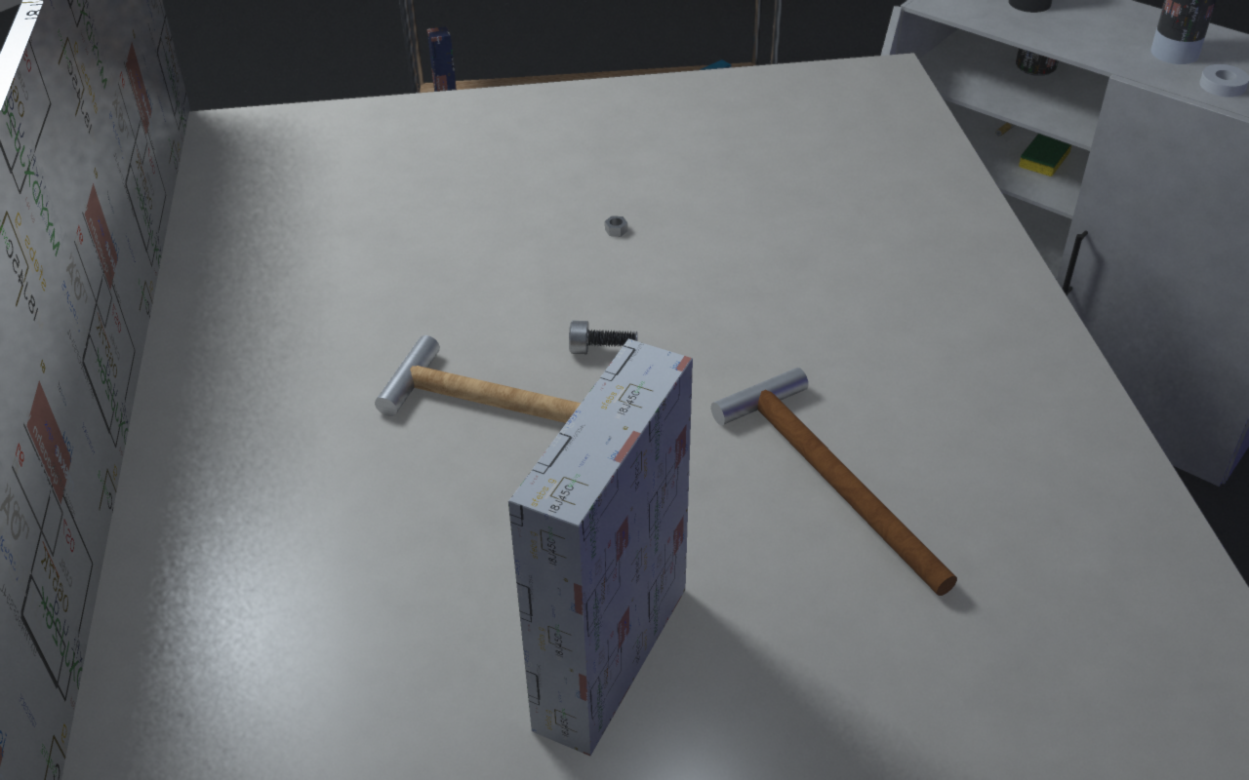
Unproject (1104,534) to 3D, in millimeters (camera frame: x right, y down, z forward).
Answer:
(473, 143, 1313)

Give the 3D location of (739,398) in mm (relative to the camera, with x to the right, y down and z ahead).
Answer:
(123, 9, 1427)

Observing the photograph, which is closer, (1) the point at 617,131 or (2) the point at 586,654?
(2) the point at 586,654

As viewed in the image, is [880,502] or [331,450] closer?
[880,502]

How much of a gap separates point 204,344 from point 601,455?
0.733 metres

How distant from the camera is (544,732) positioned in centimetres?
114.4

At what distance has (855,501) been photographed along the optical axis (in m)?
1.324

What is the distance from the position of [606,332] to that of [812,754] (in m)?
0.560

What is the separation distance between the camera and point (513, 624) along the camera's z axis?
1.240 metres

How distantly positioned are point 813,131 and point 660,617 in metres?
0.904

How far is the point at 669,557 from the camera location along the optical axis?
3.877 ft

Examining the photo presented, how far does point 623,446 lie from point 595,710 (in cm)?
25.2

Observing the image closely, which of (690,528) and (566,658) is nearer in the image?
(566,658)

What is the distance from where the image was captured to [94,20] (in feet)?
4.828

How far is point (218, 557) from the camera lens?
130.4 cm

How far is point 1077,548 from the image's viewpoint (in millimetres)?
1301

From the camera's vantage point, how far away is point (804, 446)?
138.0 centimetres
